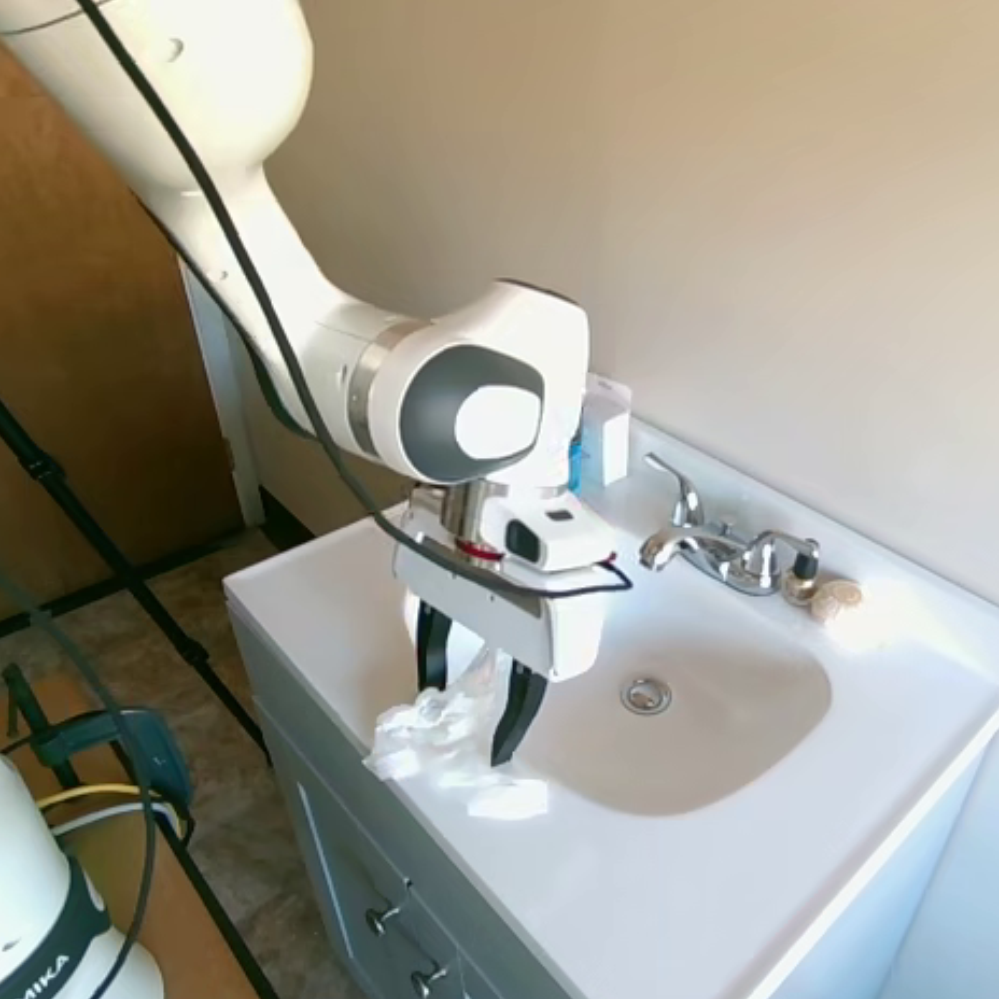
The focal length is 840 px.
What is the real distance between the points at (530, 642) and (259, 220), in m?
0.310
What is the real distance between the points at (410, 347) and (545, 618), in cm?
20.1
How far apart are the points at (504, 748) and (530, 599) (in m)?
0.126
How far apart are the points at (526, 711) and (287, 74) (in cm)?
43.6
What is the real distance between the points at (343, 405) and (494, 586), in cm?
17.6
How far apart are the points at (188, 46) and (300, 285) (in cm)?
21.0
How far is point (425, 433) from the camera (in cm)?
47.3
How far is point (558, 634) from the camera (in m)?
0.557
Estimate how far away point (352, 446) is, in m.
0.516
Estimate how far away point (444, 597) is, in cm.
64.2
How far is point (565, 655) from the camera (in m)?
0.562
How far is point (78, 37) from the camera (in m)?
0.295
